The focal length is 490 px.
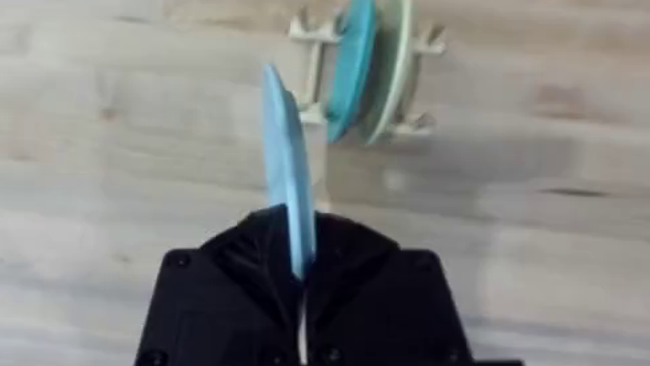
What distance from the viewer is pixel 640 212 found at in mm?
413

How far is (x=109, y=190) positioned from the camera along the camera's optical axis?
1.394 ft

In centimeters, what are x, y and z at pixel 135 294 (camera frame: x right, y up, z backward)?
(-17.0, -10.0, -42.5)

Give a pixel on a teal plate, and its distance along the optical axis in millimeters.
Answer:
[350, 59], 332 millimeters

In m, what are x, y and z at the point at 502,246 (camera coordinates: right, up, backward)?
(0.148, -0.054, -0.417)

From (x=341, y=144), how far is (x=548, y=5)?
202mm

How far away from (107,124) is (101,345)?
199 millimetres

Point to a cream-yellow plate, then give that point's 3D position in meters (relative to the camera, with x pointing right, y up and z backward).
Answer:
[396,61], at (0.043, 0.074, -0.301)

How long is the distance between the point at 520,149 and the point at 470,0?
0.13 meters

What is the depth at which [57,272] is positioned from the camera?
1.401 feet

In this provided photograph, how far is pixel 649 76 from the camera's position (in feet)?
1.34

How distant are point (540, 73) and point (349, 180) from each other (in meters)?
0.18

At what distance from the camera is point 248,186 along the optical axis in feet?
1.38

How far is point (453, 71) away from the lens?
0.41 m

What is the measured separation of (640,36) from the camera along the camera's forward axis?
1.342 ft

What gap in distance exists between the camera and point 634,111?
0.41 meters
